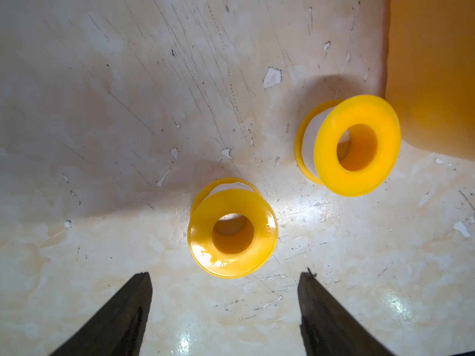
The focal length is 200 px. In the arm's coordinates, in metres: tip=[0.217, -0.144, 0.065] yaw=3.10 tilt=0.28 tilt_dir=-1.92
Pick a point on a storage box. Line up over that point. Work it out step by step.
Storage box: at (443, 78)
Spot straight below the gripper: (214, 250)
Gap right in the image ≈ 0.113 m
Gap up in the image ≈ 0.092 m
Image right, in the arm's axes = (cos(yaw), sin(yaw)) = (cos(3.10), sin(3.10)) = (-0.999, 0.042)
Image up, in the arm's axes = (-sin(yaw), cos(yaw)) = (-0.042, -0.999)
Move = gap right × image right + gap up × image up = 0.113 × (-0.999, 0.042) + 0.092 × (-0.042, -0.999) = (-0.117, -0.087) m
Goal = tip + move = (0.217, -0.144) + (-0.117, -0.087) = (0.100, -0.231) m
Distance to move = √((-0.117)² + (-0.087)²) = 0.146 m
Lined up before the move (within 0.02 m)? 0.146 ≥ 0.02, so no
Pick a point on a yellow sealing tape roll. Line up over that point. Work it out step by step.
Yellow sealing tape roll: at (233, 240)
Spot straight below the gripper: (214, 250)
Gap right in the image ≈ 0.014 m
Gap up in the image ≈ -0.002 m
Image right, in the arm's axes = (cos(yaw), sin(yaw)) = (cos(3.10), sin(3.10)) = (-0.999, 0.042)
Image up, in the arm's axes = (-sin(yaw), cos(yaw)) = (-0.042, -0.999)
Move = gap right × image right + gap up × image up = 0.014 × (-0.999, 0.042) + (-0.002) × (-0.042, -0.999) = (-0.014, 0.003) m
Goal = tip + move = (0.217, -0.144) + (-0.014, 0.003) = (0.203, -0.141) m
Distance to move = √((-0.014)² + 0.003²) = 0.014 m
Lined up before the move (within 0.02 m)? 0.014 < 0.02, so yes
